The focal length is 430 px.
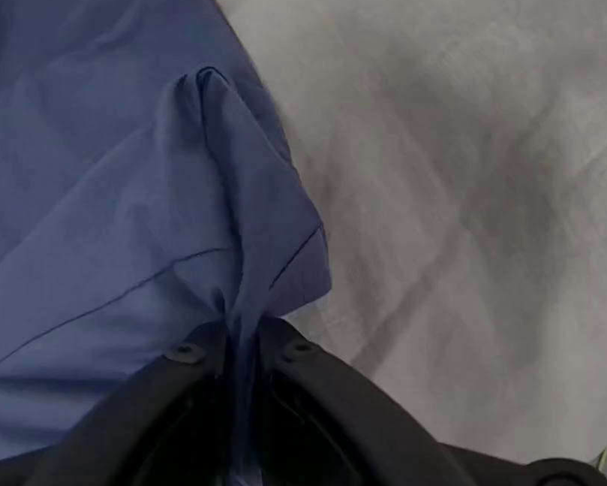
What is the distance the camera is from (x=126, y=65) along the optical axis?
0.198 m

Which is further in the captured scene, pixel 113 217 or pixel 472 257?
pixel 113 217

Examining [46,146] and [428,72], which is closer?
[428,72]

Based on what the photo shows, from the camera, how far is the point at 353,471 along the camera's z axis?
0.066 m

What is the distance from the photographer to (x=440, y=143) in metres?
0.153

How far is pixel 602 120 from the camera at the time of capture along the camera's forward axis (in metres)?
0.135

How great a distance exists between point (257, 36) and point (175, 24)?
0.050 m

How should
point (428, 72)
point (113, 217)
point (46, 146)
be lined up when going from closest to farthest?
point (428, 72) → point (113, 217) → point (46, 146)

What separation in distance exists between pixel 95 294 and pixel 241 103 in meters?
0.110

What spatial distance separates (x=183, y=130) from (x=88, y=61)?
94 mm

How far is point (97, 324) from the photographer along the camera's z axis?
182 millimetres

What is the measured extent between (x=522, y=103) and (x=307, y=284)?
0.348ft

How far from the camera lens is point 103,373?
182 millimetres

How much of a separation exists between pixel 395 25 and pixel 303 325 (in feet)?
0.419

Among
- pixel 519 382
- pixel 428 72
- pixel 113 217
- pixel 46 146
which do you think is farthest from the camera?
pixel 46 146

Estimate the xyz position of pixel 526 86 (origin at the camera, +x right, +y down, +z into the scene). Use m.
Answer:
(0.089, -0.056, 0.145)

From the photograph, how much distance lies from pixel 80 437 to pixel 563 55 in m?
0.194

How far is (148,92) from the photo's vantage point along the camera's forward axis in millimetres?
192

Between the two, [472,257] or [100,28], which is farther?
[100,28]

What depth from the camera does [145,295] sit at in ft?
0.581

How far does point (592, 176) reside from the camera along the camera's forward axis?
0.135 metres

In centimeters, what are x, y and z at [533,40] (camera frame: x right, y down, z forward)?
(9.7, -7.6, 14.6)

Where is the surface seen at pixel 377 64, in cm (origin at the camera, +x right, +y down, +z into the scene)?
(3.2, -7.2, 16.4)
